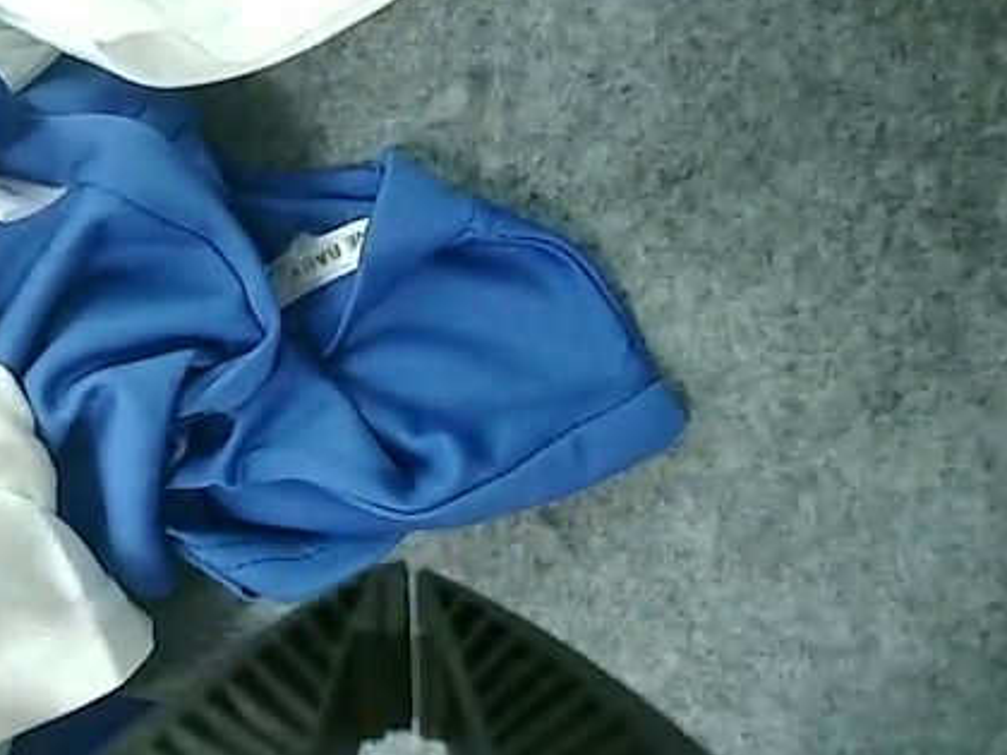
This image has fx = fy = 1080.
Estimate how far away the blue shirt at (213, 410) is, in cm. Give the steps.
True span ≈ 9.3 cm
Edges: (163, 591), (280, 176)
Span in pixels = √((280 - 163)² + (591 - 176)²) = 431 px
Depth = focal length × true span / span in pixels = 1080 × 9.3 / 431 = 23.3 cm
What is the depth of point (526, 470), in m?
0.22
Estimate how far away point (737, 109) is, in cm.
22.2
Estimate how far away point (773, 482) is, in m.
0.23
